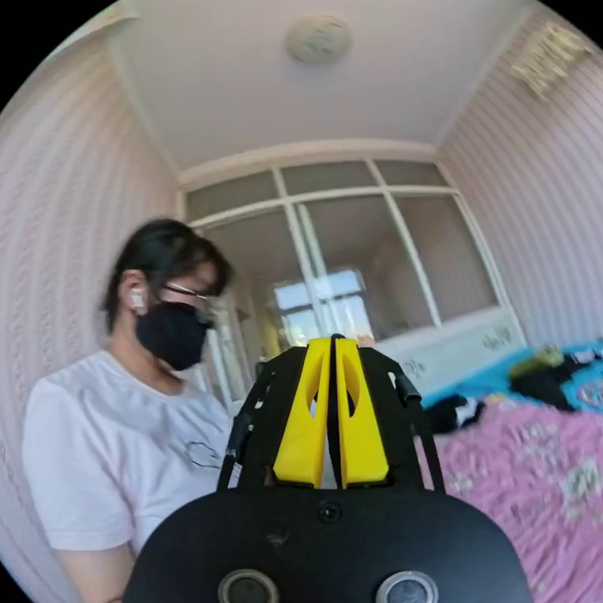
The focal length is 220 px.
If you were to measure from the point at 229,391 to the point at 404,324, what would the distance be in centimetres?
158.2

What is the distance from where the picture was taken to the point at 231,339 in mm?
1777

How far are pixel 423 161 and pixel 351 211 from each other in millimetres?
1400

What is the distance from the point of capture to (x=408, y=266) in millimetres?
1894

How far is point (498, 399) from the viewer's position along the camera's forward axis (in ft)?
2.910

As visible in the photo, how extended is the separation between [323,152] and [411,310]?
6.031ft

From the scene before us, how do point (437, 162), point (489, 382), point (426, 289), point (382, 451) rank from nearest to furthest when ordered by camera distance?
point (382, 451) < point (489, 382) < point (426, 289) < point (437, 162)

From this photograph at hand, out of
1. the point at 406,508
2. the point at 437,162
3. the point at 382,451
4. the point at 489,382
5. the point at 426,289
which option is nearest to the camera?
the point at 406,508

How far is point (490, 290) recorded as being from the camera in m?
1.806

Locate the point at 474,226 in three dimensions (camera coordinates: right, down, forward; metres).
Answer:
(1.883, -0.936, 1.947)

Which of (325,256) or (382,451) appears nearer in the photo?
(382,451)

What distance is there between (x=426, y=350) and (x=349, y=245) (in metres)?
1.140

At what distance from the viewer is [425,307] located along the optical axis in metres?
1.785

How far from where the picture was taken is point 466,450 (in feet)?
2.088

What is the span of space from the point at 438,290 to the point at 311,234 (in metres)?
1.284

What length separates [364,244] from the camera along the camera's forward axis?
6.439 feet

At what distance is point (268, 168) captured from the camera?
2166mm

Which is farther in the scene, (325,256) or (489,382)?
(325,256)

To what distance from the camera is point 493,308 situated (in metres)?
1.715

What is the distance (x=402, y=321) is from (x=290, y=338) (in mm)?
983

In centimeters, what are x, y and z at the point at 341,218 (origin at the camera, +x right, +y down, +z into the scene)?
(35.7, -79.5, 202.1)

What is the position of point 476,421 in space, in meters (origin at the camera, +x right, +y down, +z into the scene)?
(0.895, 0.591, 0.786)

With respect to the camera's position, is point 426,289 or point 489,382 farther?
point 426,289
